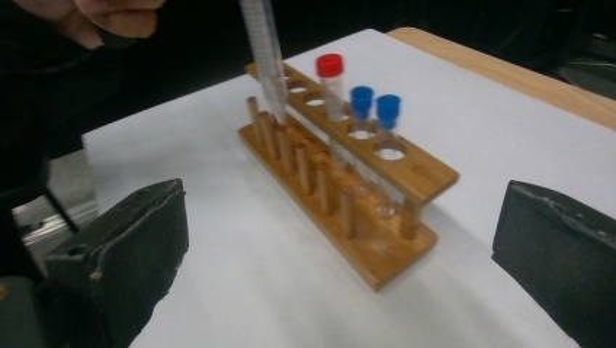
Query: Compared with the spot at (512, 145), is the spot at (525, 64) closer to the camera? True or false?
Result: false
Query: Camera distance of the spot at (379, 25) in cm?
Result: 144.8
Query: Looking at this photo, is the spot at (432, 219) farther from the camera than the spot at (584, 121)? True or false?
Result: false
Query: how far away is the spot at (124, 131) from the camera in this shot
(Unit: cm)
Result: 42.7
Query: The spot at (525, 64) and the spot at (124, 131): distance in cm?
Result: 159.4
